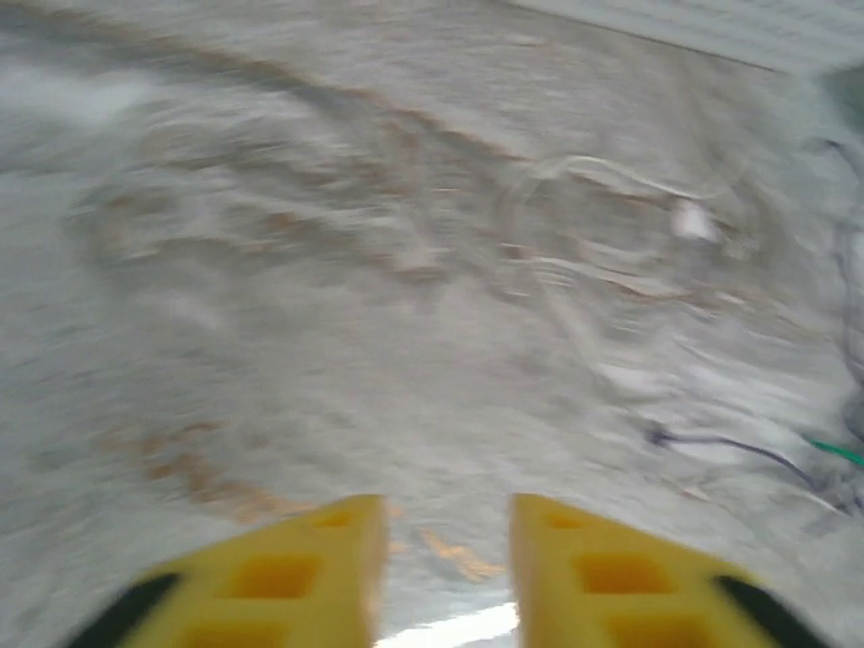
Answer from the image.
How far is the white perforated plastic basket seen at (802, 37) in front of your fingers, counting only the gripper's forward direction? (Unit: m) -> 0.175 metres
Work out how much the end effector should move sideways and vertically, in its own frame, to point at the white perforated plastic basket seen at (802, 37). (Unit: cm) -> 14.4 centimetres to the right, 8.5 centimetres up
